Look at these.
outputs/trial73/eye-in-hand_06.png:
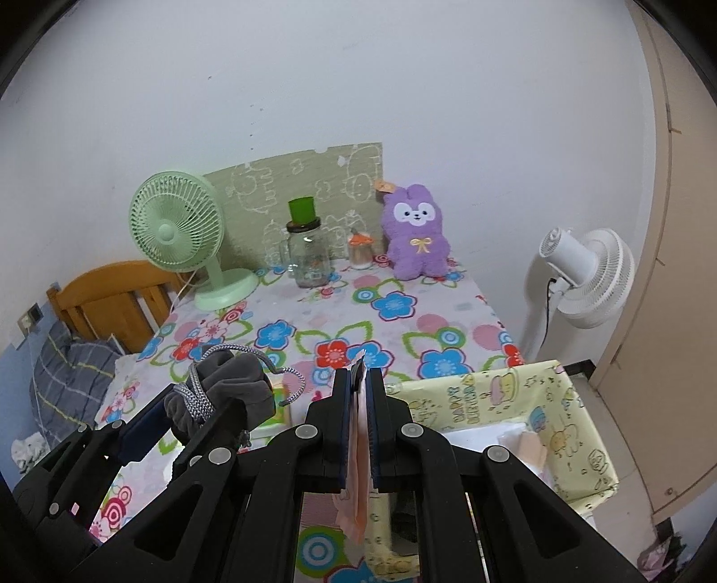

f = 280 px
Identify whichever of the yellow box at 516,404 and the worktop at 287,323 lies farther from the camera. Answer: the worktop
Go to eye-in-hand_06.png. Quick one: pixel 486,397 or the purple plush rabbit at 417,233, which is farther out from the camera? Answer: the purple plush rabbit at 417,233
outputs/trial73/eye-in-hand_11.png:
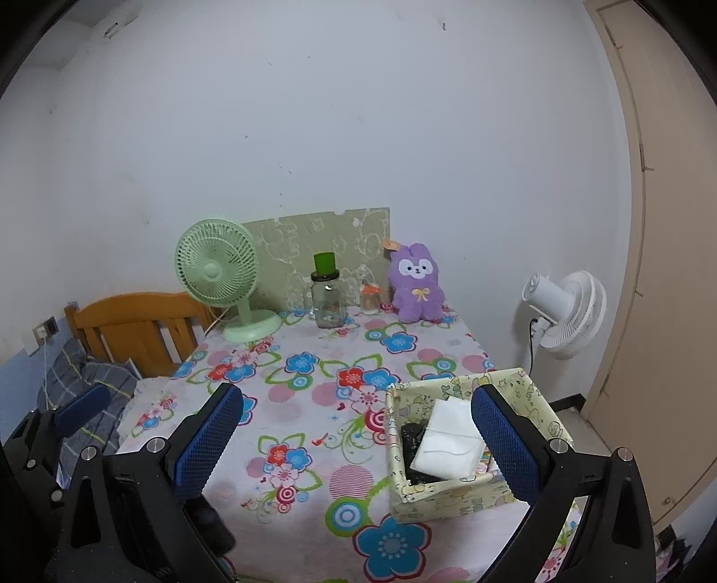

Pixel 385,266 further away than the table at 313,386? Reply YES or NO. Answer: YES
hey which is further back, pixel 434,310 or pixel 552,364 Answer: pixel 552,364
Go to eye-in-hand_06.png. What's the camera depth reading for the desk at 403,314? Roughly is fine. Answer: around 48 cm
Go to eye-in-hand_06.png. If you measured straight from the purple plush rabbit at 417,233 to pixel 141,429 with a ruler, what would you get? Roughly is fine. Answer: around 55 cm
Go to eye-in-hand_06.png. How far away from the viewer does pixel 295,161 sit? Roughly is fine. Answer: around 57 cm
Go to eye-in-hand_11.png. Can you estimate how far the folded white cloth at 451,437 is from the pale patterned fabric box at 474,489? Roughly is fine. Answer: around 7 cm
